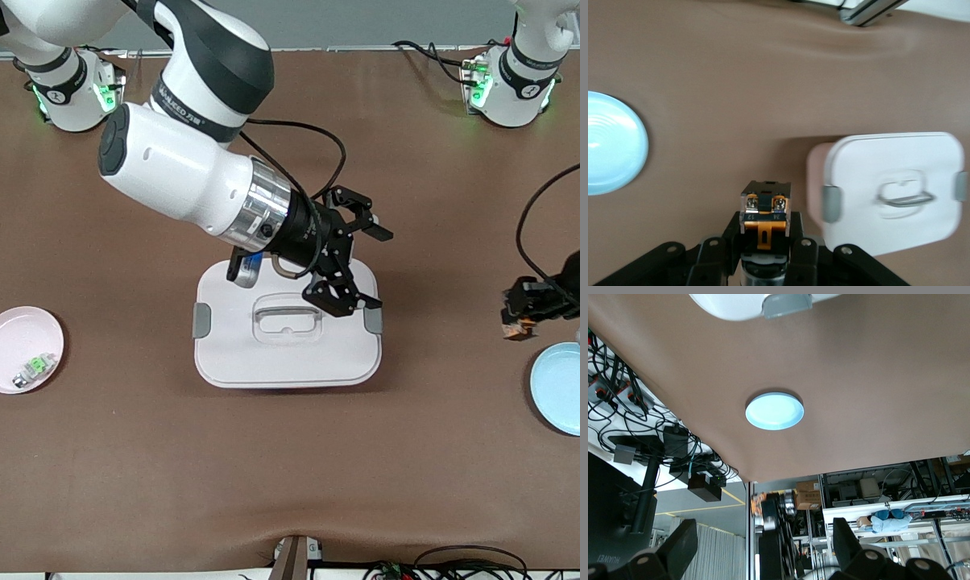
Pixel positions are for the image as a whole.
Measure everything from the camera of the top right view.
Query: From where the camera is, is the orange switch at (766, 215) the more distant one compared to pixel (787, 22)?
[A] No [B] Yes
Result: A
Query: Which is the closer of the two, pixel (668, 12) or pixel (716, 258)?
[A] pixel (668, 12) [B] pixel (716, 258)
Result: B
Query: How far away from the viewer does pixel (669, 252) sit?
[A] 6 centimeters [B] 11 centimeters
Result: B
